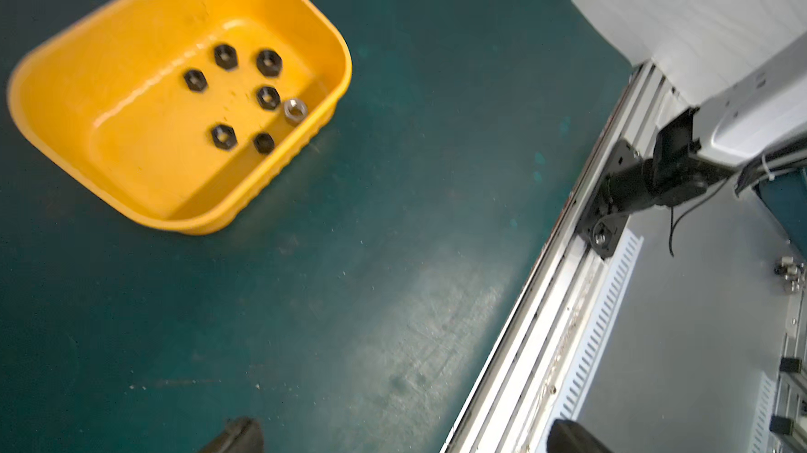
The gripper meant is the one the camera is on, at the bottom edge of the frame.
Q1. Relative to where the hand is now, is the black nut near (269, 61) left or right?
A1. left

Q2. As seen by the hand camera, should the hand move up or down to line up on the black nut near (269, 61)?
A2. up

